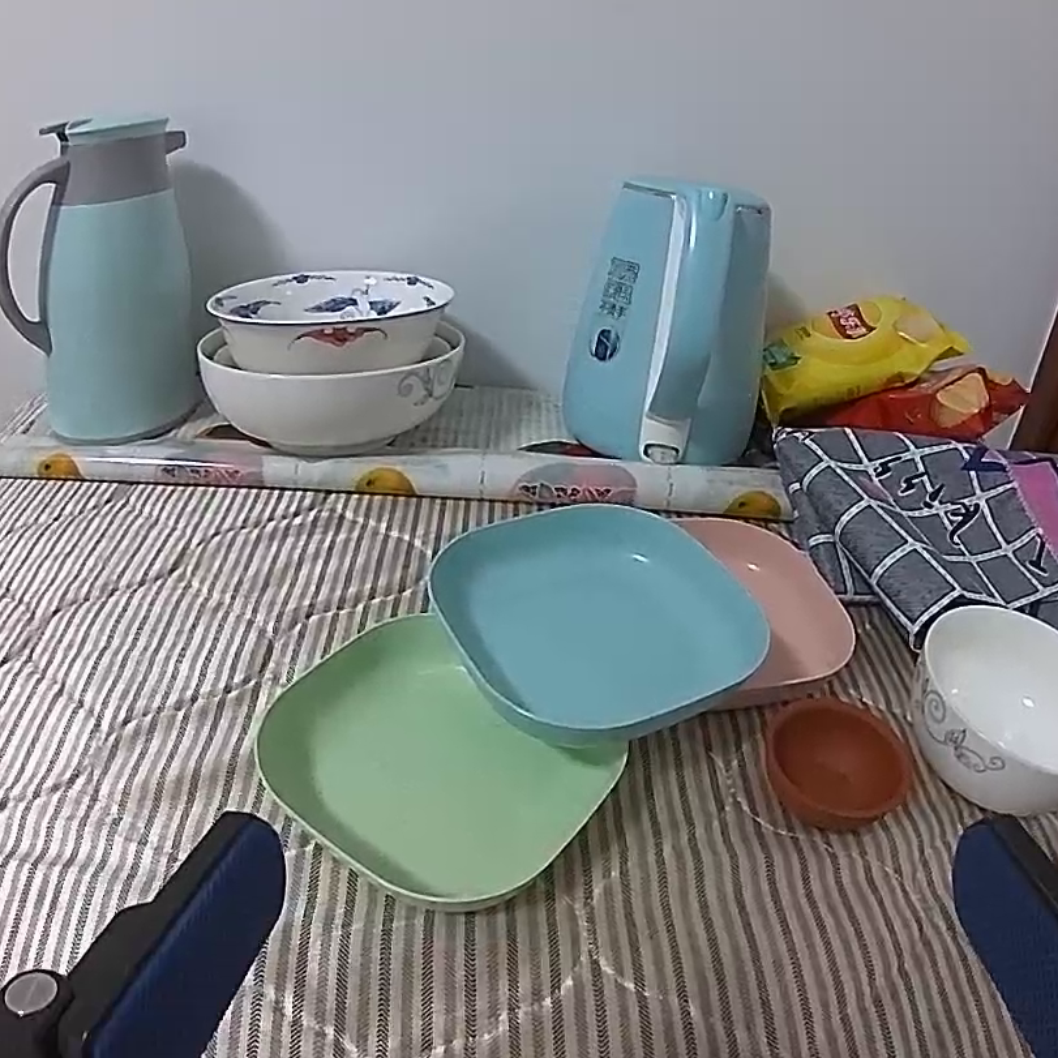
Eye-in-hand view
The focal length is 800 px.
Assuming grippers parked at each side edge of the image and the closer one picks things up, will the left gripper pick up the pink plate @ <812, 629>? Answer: no
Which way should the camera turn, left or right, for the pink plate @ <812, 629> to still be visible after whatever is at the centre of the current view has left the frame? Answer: right
